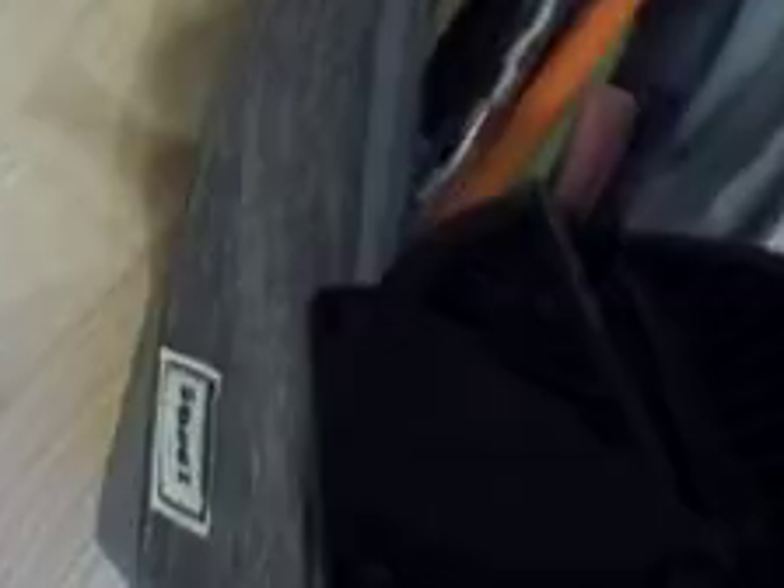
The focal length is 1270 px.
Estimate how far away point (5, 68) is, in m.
0.304
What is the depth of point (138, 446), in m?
0.294
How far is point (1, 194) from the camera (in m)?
0.307
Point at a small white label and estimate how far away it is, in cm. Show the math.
Location: (183, 376)
Edge pixels: (178, 521), (190, 357)
Apparent size = √((190 − 178)² + (521 − 357)²) = 164 px
Physical size ≈ 3.6 cm
Depth = focal length × physical size / apparent size = 1270 × 3.6 / 164 = 27.9 cm
